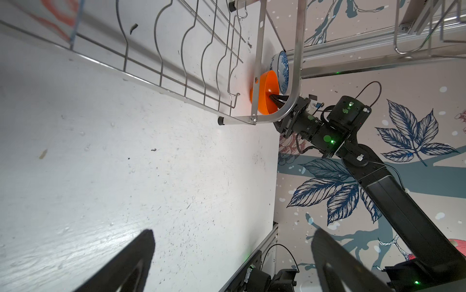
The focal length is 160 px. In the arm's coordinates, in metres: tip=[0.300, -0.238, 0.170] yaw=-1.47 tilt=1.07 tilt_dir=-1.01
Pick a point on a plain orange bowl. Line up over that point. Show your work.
Plain orange bowl: at (270, 87)
Going straight down, the gripper lands at: (103, 189)
Offset right in the image ≈ 0.379 m
Offset up in the image ≈ 0.169 m
Image right, in the arm's axes = (cos(yaw), sin(yaw)) = (cos(-1.47), sin(-1.47)) = (0.101, -0.995)
Image up, in the arm's axes = (-sin(yaw), cos(yaw)) = (0.995, 0.101)
Move = offset right × image right + offset up × image up = 0.379 × (0.101, -0.995) + 0.169 × (0.995, 0.101) = (0.206, -0.360) m
New position = tip + move = (0.300, -0.238) + (0.206, -0.360) = (0.506, -0.598) m
Length of the move = √(0.206² + (-0.360)²) = 0.415 m
Lined up already (within 0.02 m)? 0.415 ≥ 0.02, so no
